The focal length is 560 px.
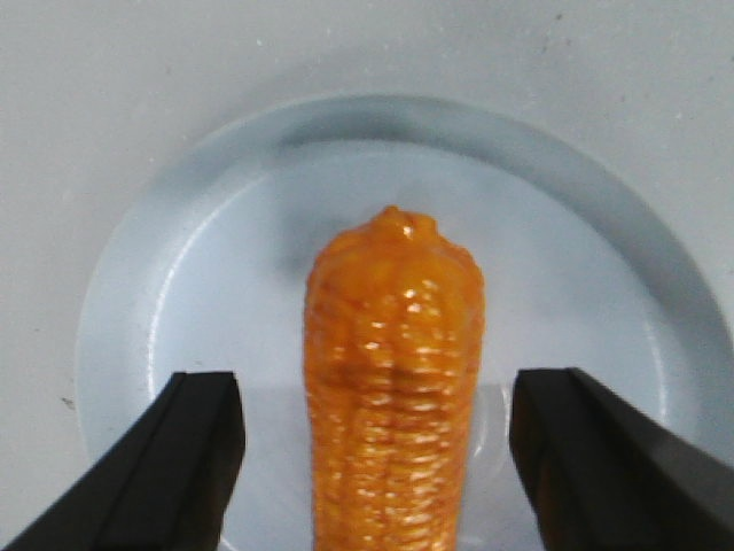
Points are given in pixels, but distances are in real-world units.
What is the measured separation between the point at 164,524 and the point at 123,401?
0.12 m

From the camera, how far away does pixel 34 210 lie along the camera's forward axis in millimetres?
178

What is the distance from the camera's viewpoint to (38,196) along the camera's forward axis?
17.7cm

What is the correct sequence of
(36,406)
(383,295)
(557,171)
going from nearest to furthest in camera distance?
(383,295) < (557,171) < (36,406)

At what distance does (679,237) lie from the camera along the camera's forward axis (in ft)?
0.46

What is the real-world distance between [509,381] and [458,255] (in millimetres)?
47

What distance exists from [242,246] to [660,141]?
0.11 metres

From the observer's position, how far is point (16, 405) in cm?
19.8

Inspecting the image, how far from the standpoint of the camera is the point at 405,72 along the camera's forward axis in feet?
0.48

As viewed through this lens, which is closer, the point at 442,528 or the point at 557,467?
the point at 557,467

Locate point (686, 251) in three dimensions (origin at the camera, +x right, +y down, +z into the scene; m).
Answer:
(0.078, -0.003, 0.138)

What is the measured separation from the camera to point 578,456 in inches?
3.32

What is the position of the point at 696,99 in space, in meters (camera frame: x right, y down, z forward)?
(0.078, -0.038, 0.133)

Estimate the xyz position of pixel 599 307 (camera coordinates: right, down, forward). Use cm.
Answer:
(6.2, 1.2, 14.9)

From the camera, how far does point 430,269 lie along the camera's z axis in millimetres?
118

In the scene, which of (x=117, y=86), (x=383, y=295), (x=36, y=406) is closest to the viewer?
(x=383, y=295)

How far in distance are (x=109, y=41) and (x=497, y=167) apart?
4.45 inches

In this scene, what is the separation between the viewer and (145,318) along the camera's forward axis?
17.4 centimetres

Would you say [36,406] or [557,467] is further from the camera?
[36,406]

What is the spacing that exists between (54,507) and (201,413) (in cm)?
2.6

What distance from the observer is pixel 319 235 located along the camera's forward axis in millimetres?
158

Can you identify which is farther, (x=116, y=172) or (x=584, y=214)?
(x=116, y=172)

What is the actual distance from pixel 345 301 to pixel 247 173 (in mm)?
59
